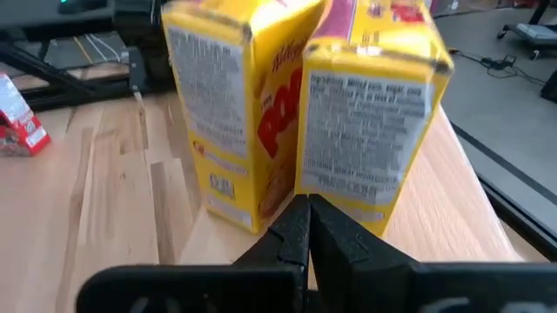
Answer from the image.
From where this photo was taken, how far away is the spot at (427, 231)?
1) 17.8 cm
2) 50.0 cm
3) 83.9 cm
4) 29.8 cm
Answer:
1) 17.8 cm
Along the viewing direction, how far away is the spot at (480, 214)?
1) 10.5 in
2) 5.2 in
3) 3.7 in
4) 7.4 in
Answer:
4) 7.4 in
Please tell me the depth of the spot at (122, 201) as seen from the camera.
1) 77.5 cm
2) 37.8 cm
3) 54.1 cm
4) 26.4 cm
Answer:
2) 37.8 cm
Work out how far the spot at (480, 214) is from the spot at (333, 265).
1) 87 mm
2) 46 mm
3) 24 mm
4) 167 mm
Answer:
4) 167 mm
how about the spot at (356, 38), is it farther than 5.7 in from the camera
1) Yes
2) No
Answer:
2) No
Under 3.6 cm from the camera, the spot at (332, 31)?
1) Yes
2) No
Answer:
2) No
